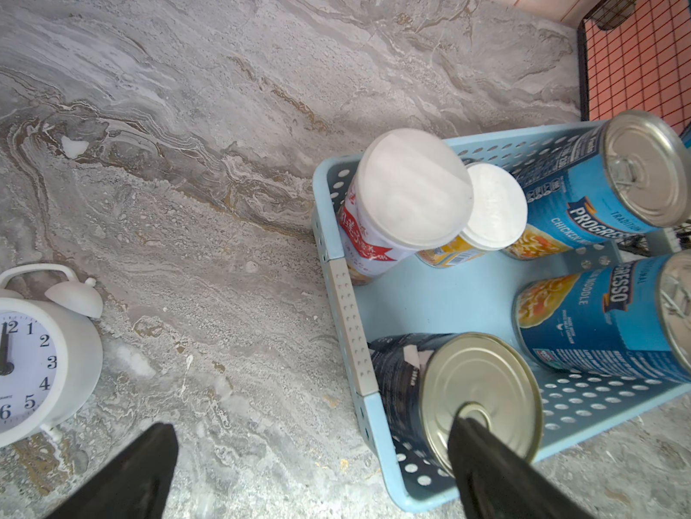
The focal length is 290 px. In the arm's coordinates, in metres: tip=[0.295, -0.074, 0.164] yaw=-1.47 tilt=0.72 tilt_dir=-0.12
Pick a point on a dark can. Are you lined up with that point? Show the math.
Dark can: pixel (442, 375)
Going straight down, the gripper lands at: (280, 373)
Error right in the picture ≈ 0.077 m
Error up in the picture ≈ 0.008 m
Picture right, in the arm's axes = (cos(yaw), sin(yaw)) = (cos(-1.47), sin(-1.47)) = (0.101, -0.995)
Picture up, in the arm's axes = (-sin(yaw), cos(yaw)) = (0.995, 0.101)
Move = error right × picture right + error up × picture up = 0.077 × (0.101, -0.995) + 0.008 × (0.995, 0.101) = (0.016, -0.076) m
Target = tip + move = (0.295, -0.074) + (0.016, -0.076) = (0.311, -0.150) m
Length of the move = √(0.016² + (-0.076)²) = 0.078 m
Lined up (within 0.02 m)? 0.078 ≥ 0.02, so no
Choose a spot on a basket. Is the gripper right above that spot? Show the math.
Basket: pixel (457, 299)
Going straight down, the gripper lands at: (280, 373)
Error right in the picture ≈ 0.168 m
Error up in the picture ≈ 0.058 m
Picture right, in the arm's axes = (cos(yaw), sin(yaw)) = (cos(-1.47), sin(-1.47)) = (0.101, -0.995)
Picture up, in the arm's axes = (-sin(yaw), cos(yaw)) = (0.995, 0.101)
Move = error right × picture right + error up × picture up = 0.168 × (0.101, -0.995) + 0.058 × (0.995, 0.101) = (0.075, -0.161) m
Target = tip + move = (0.295, -0.074) + (0.075, -0.161) = (0.370, -0.235) m
Length of the move = √(0.075² + (-0.161)²) = 0.178 m
Lined up (within 0.02 m)? 0.178 ≥ 0.02, so no
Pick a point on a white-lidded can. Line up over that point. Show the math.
White-lidded can: pixel (405, 209)
Going straight down, the gripper lands at: (280, 373)
Error right in the picture ≈ 0.053 m
Error up in the picture ≈ 0.087 m
Picture right, in the arm's axes = (cos(yaw), sin(yaw)) = (cos(-1.47), sin(-1.47)) = (0.101, -0.995)
Picture up, in the arm's axes = (-sin(yaw), cos(yaw)) = (0.995, 0.101)
Move = error right × picture right + error up × picture up = 0.053 × (0.101, -0.995) + 0.087 × (0.995, 0.101) = (0.092, -0.044) m
Target = tip + move = (0.295, -0.074) + (0.092, -0.044) = (0.387, -0.118) m
Length of the move = √(0.092² + (-0.044)²) = 0.102 m
Lined up before moving (within 0.02 m)? 0.102 ≥ 0.02, so no
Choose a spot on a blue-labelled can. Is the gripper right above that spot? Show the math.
Blue-labelled can: pixel (641, 319)
Going straight down, the gripper lands at: (280, 373)
Error right in the picture ≈ 0.228 m
Error up in the picture ≈ 0.036 m
Picture right, in the arm's axes = (cos(yaw), sin(yaw)) = (cos(-1.47), sin(-1.47)) = (0.101, -0.995)
Picture up, in the arm's axes = (-sin(yaw), cos(yaw)) = (0.995, 0.101)
Move = error right × picture right + error up × picture up = 0.228 × (0.101, -0.995) + 0.036 × (0.995, 0.101) = (0.059, -0.223) m
Target = tip + move = (0.295, -0.074) + (0.059, -0.223) = (0.354, -0.297) m
Length of the move = √(0.059² + (-0.223)²) = 0.231 m
Lined up (within 0.02 m)? 0.231 ≥ 0.02, so no
